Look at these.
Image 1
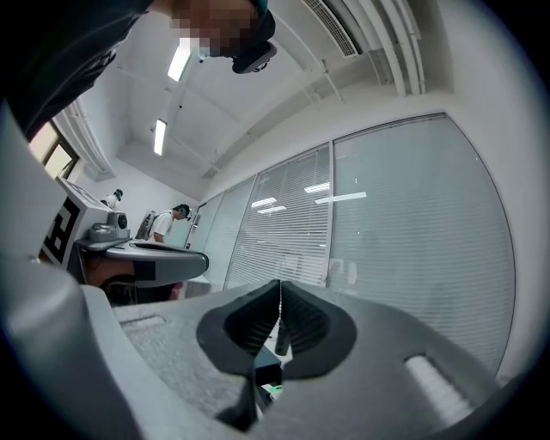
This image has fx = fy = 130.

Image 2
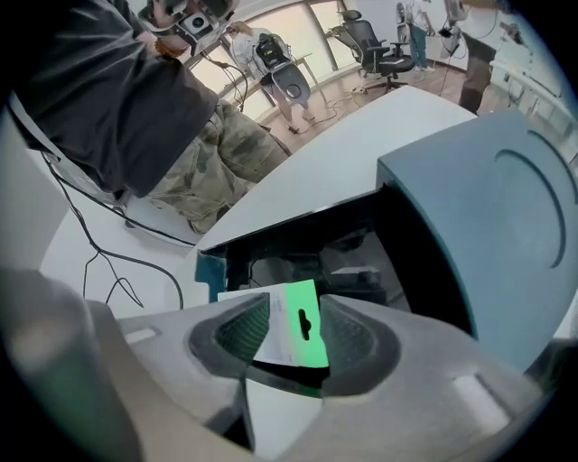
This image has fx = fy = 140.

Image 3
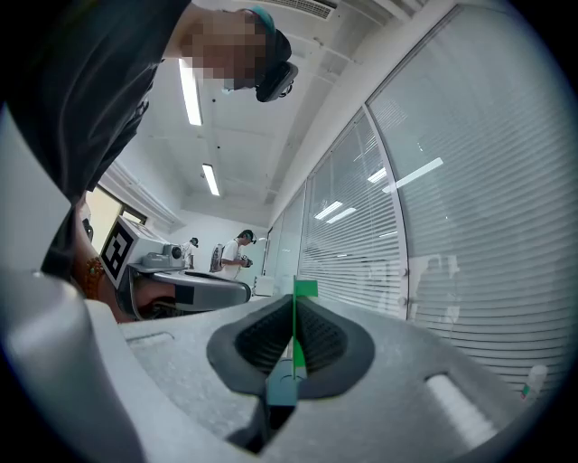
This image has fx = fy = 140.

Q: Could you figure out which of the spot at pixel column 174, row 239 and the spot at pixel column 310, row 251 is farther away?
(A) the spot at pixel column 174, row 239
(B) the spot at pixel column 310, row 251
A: (A) the spot at pixel column 174, row 239
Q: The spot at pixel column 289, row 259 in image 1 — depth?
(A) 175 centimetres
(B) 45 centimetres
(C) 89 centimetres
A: (C) 89 centimetres
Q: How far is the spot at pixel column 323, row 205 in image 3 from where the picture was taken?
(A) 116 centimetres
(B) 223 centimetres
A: (A) 116 centimetres
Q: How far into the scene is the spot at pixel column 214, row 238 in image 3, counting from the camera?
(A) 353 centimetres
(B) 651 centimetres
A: (A) 353 centimetres
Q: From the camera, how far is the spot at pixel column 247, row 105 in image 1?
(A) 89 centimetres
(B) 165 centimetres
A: (B) 165 centimetres
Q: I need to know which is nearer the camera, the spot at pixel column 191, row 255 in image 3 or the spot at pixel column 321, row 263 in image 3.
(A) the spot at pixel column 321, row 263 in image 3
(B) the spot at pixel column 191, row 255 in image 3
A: (A) the spot at pixel column 321, row 263 in image 3
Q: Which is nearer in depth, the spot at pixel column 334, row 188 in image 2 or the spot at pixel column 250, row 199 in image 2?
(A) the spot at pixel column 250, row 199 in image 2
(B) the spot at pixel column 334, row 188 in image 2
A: (B) the spot at pixel column 334, row 188 in image 2
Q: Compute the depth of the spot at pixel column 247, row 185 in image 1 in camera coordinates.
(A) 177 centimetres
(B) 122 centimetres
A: (A) 177 centimetres
